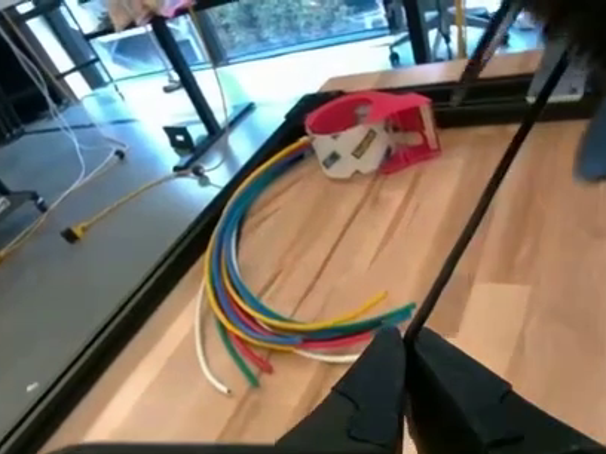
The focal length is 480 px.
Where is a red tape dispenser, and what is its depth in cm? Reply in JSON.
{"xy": [370, 131], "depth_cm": 47.5}
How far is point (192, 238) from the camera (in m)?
0.48
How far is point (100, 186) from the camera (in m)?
3.04
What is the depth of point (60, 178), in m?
3.31
